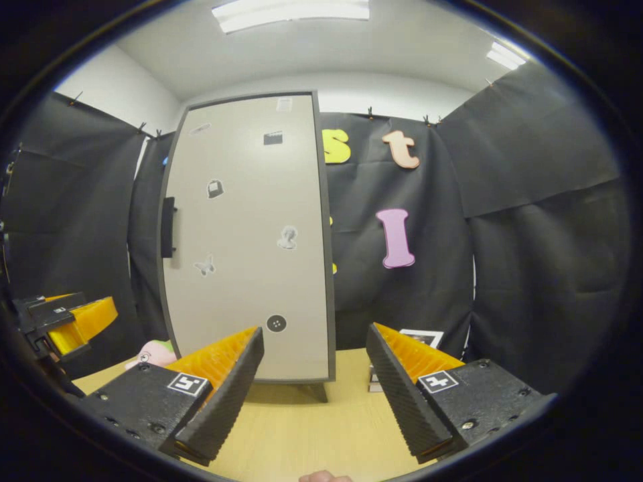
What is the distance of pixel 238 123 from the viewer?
1.425ft

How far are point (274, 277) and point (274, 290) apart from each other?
0.031 meters

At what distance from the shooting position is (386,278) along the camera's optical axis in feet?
3.007

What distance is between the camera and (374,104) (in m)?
1.069

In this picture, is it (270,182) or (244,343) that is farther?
(270,182)

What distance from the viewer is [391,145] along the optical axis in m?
1.010

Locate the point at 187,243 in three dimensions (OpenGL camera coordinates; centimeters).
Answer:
(-29.1, -0.4, -39.9)

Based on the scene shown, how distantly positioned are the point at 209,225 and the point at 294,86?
1.385 m

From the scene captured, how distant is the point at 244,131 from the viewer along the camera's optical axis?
0.432 meters

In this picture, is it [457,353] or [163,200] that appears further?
[457,353]

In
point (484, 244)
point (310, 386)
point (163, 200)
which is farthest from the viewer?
point (484, 244)

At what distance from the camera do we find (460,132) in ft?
2.762

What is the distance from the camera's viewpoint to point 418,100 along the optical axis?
1.052 m

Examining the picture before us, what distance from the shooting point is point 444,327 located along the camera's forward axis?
0.875m

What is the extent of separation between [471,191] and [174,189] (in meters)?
1.193

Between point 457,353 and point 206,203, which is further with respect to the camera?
point 457,353

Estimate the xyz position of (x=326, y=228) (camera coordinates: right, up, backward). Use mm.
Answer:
(10, 28, -423)

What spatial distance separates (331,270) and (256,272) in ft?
0.484

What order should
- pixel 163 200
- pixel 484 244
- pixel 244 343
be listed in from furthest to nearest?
1. pixel 484 244
2. pixel 163 200
3. pixel 244 343

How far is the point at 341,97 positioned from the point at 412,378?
1492 mm

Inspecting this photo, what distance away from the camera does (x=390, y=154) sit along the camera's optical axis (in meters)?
1.004

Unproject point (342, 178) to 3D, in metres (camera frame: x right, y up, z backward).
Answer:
(0.103, 0.340, -0.980)

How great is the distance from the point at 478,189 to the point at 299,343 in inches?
41.15
